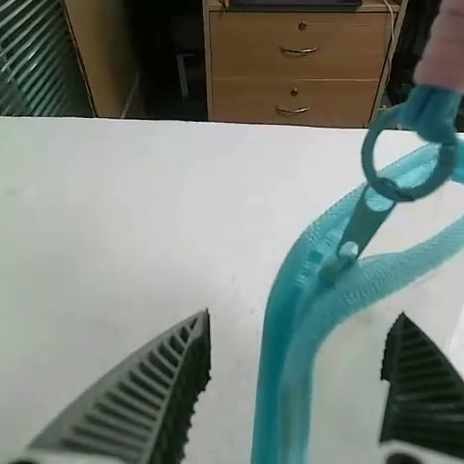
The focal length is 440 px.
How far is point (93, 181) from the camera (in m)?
0.483
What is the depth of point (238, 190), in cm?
46.8
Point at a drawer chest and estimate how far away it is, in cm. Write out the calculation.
Location: (282, 67)
Endpoints: (207, 63), (388, 63)
Apparent span = 388 - 207 = 181 px
True span ≈ 53.8 cm
Distance = focal length * true span / apparent span = 440 * 53.8 / 181 = 130.8 cm
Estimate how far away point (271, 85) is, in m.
1.336
